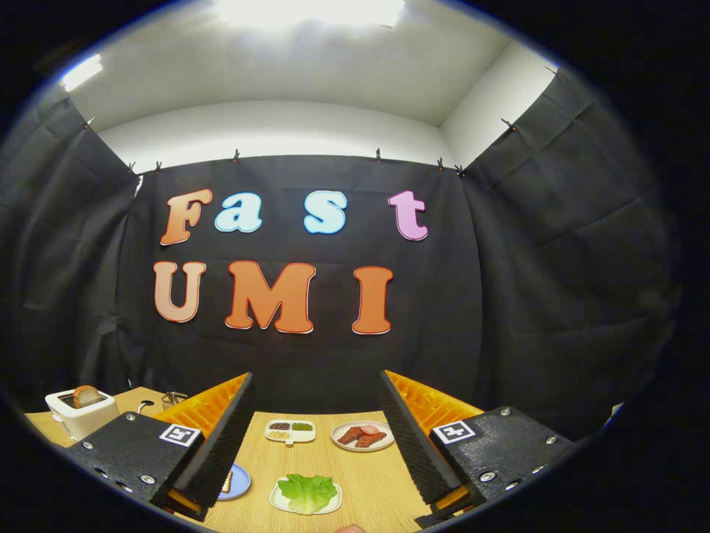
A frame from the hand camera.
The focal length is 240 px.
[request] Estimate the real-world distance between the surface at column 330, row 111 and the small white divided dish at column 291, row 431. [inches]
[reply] ~121.2 in
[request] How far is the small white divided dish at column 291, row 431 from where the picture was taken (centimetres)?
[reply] ~57.4 cm
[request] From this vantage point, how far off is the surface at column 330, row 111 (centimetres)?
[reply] ~220.7 cm
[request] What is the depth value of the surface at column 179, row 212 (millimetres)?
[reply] ~1054 mm
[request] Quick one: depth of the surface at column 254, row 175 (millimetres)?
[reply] ~1201 mm
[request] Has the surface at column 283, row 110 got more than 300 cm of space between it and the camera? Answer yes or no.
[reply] No
